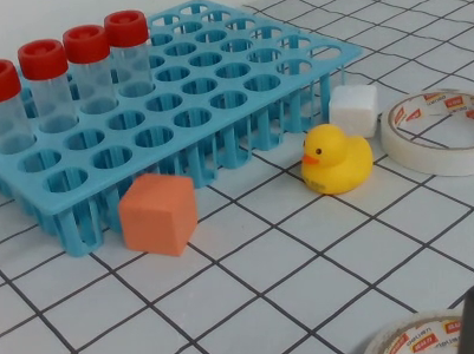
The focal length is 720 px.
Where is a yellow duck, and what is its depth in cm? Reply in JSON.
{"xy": [338, 162], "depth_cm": 47.4}
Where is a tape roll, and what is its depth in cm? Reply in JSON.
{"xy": [430, 159], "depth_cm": 48.9}
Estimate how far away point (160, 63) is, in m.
0.559
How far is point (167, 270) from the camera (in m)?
0.426
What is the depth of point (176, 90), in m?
0.513
